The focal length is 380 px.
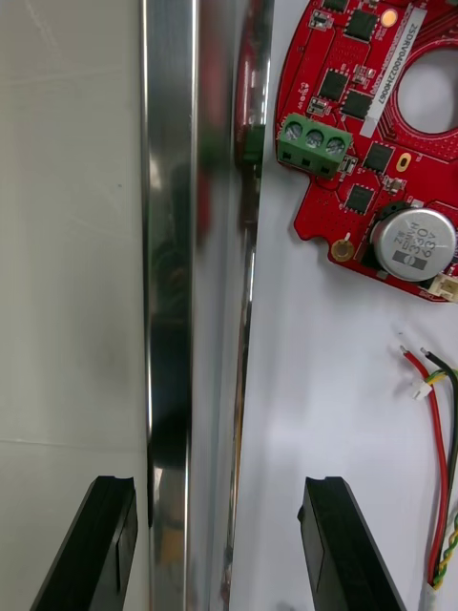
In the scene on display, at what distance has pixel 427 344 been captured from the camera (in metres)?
0.111

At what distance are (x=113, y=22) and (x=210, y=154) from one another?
0.050 metres

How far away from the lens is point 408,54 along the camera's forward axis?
0.281 feet

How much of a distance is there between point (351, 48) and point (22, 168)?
9.1 cm

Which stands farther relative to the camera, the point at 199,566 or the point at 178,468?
the point at 199,566

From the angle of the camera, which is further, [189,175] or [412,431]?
[412,431]

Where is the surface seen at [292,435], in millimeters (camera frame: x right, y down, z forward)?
(23, 43, 123)

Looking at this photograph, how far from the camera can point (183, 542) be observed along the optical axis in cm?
10.0

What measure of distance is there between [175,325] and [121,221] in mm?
43

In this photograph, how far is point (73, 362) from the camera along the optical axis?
4.83 inches

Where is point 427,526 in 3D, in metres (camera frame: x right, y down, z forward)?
(0.073, 0.078, 0.131)

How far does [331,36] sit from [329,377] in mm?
90

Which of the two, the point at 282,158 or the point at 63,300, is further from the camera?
the point at 63,300

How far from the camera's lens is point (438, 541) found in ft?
0.431

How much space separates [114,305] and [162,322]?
4.2cm

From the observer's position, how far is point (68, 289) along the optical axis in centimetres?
11.5

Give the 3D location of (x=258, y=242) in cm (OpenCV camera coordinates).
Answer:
(1.0, -1.8, 10.5)

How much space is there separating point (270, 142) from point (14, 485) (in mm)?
149

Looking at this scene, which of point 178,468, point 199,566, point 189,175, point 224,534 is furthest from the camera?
point 224,534

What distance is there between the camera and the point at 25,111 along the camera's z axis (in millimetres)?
101

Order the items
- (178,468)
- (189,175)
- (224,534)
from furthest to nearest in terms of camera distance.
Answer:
(224,534) > (178,468) > (189,175)

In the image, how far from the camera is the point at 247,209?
0.102 metres

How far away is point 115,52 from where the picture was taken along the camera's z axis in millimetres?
95
